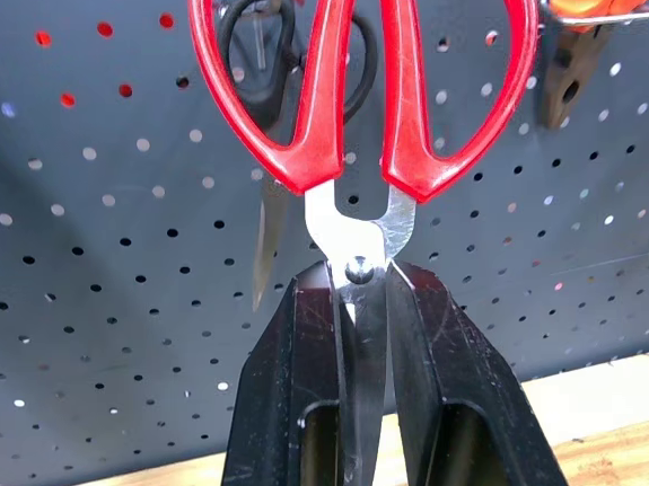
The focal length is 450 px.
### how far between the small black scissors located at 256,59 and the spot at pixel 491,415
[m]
About 0.171 m.

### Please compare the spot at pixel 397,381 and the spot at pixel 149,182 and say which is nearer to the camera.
The spot at pixel 397,381.

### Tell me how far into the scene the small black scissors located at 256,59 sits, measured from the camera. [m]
About 0.188 m.

